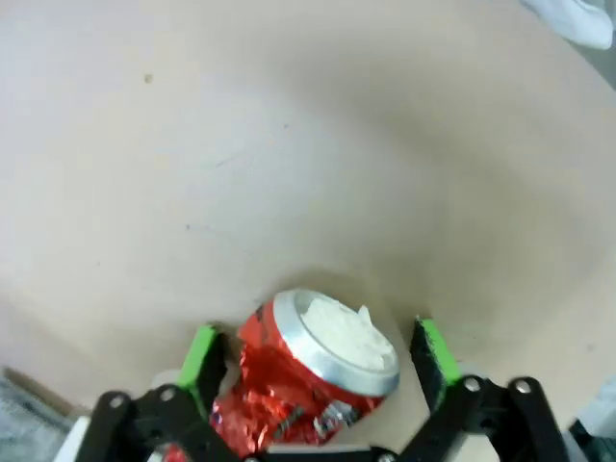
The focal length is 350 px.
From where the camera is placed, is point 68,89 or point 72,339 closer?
point 68,89

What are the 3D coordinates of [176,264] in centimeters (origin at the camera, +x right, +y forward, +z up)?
(-5.7, 14.3, -1.1)

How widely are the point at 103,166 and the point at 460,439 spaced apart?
0.162 metres

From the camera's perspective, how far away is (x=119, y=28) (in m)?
0.113

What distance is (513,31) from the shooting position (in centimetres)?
10.8

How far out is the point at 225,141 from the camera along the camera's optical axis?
0.127 m

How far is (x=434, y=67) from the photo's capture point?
0.379 ft

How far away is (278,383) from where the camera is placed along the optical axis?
0.105 m

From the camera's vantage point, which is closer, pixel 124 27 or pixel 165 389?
pixel 165 389

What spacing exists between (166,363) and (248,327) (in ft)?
0.249

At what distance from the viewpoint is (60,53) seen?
11.5 cm

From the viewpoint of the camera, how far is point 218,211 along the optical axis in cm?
13.5

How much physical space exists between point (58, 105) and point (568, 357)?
29.7cm

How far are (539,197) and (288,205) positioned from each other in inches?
4.28

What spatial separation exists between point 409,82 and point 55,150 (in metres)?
0.158

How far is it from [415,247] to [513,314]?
0.064 meters

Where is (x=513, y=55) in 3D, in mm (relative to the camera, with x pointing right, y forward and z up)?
(84, 111, 75)

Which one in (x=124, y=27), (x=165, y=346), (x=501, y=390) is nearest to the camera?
(x=501, y=390)

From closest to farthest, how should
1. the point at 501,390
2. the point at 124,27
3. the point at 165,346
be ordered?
the point at 501,390 < the point at 124,27 < the point at 165,346

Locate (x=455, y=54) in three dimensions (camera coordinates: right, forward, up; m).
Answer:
(0.057, 0.113, 0.071)

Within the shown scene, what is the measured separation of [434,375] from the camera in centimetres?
10.6

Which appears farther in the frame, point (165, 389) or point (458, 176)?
point (458, 176)

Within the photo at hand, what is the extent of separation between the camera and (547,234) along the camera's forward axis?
132 millimetres
